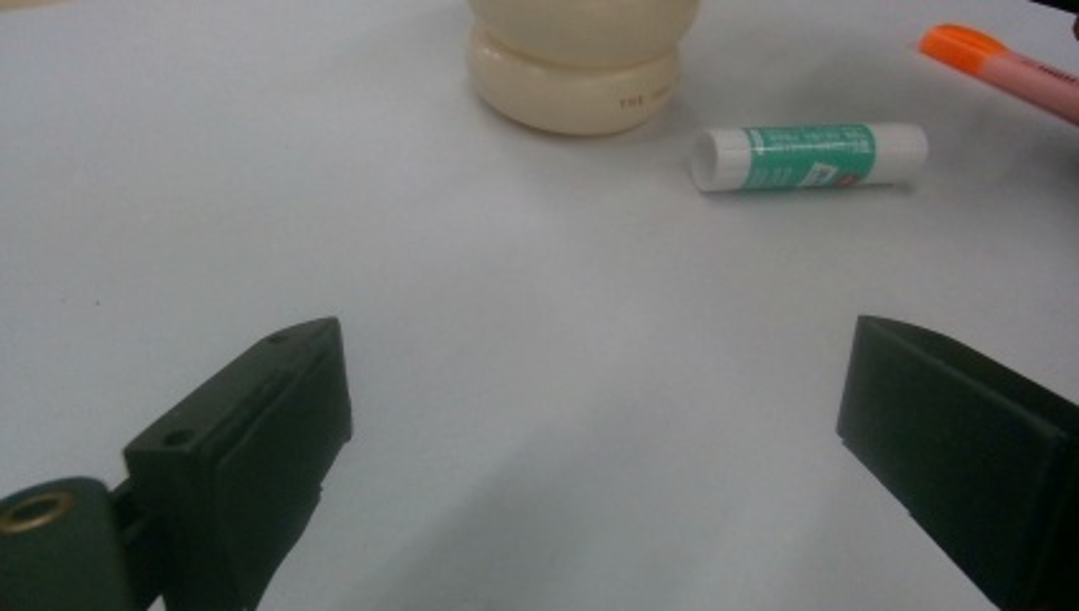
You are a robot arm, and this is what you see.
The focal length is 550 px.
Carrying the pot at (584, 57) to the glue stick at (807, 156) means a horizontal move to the right in the frame.
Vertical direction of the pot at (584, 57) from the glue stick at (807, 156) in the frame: up
